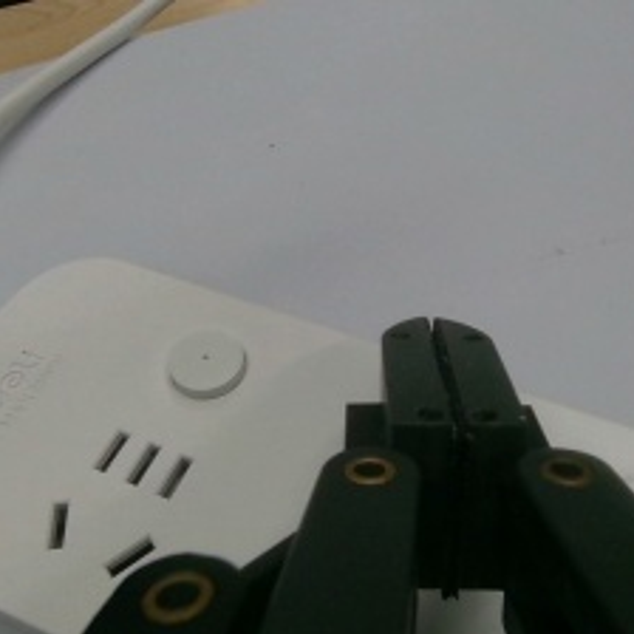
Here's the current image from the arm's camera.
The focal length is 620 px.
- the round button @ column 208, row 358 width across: 0.014 meters
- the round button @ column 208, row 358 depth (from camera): 0.116 meters
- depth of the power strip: 0.109 meters
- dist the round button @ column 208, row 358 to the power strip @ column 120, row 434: 0.020 meters
